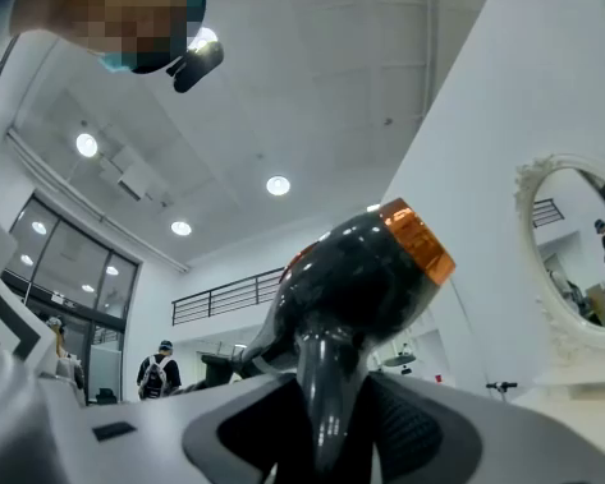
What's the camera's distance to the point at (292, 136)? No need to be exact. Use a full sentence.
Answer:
The point at (292, 136) is at a depth of 3.7 meters.
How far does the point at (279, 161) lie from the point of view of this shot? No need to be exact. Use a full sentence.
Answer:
The camera sees the point at (279, 161) at a depth of 4.0 meters.
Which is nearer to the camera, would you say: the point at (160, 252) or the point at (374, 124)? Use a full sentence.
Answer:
The point at (160, 252) and the point at (374, 124) differ in depth, and the closer of them is the point at (374, 124).
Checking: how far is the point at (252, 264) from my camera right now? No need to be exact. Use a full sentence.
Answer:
The depth of the point at (252, 264) is 4.8 meters.
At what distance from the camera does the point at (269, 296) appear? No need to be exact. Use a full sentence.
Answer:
Looking through the camera, the point at (269, 296) is about 4.2 meters away.
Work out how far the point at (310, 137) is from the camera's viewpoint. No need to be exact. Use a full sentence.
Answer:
The distance from the camera to the point at (310, 137) is 3.7 meters.
